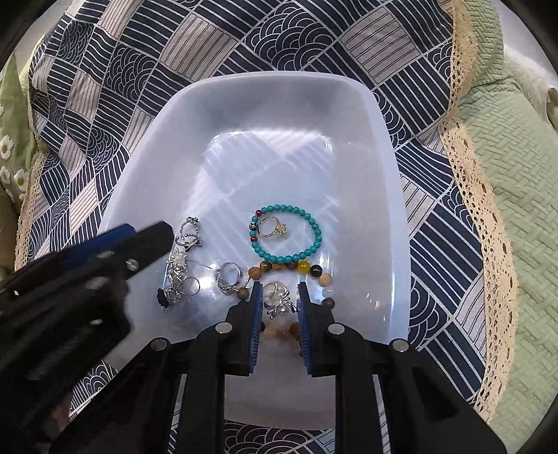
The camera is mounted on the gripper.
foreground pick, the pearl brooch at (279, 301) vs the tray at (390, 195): tray
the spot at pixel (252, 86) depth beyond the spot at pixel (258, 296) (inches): 3.4
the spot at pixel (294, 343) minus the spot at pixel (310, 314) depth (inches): 2.2
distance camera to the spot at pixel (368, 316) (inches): 4.4
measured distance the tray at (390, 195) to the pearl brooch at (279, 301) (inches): 4.4
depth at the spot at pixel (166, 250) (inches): 4.3
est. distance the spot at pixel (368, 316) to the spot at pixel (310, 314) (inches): 1.8
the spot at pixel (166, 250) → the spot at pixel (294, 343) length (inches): 4.4
